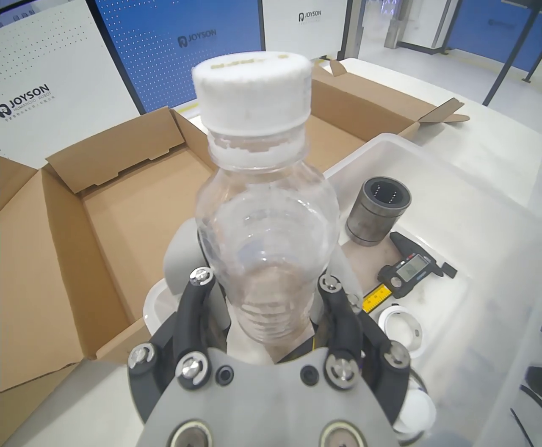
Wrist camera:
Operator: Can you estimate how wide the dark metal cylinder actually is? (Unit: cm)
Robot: roughly 4.9 cm
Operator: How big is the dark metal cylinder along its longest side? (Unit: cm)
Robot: roughly 8.5 cm
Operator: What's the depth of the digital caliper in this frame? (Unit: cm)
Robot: roughly 21.7 cm
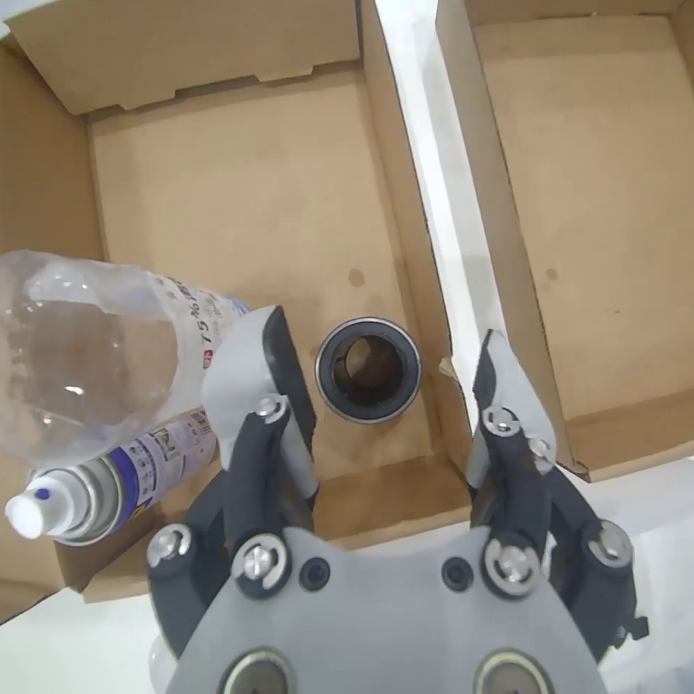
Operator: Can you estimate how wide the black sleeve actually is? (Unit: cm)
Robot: roughly 5.0 cm
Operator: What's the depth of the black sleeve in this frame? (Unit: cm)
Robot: roughly 23.0 cm
